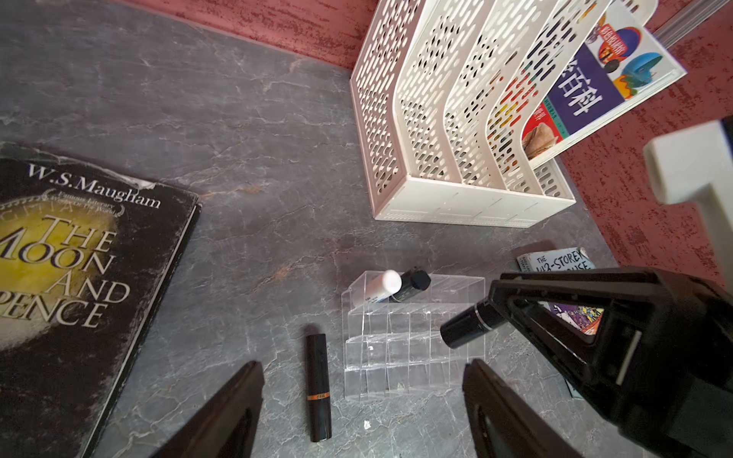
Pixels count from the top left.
Guess how far the black lipstick at [414, 282] is from the lens. Give it in inches.
=> 8.3 inches.
ok so point [252, 315] and the white lipstick at [387, 282], which one is further away from the camera in this shot
=> Point [252, 315].
Could you figure out which of point [383, 220] and point [249, 340] is farther away?
=> Point [383, 220].
